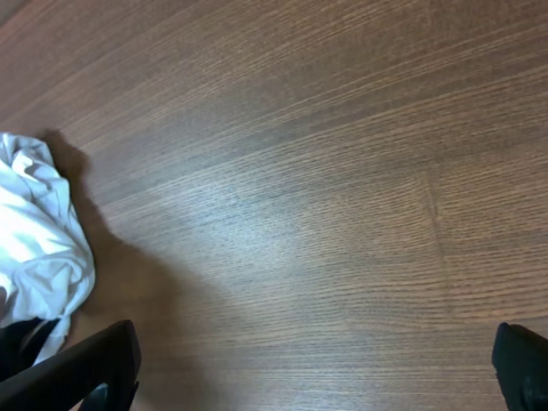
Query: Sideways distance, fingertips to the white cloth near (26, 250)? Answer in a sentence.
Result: The arm's lateral step to align the jaws with the white cloth is 26.7 cm to the left.
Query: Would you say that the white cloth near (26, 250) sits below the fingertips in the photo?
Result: No.
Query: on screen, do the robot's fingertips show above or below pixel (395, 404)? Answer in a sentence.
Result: The robot's fingertips appear above pixel (395, 404) in the frame.
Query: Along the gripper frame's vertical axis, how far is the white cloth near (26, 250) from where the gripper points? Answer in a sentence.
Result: The TCP, moving up or down in the gripper's frame to center on the white cloth near (26, 250), needs to go 10.2 cm down.
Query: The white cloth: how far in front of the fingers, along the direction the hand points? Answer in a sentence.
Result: In the gripper's forward direction, the gap from the tips to the white cloth measures 20.7 cm.
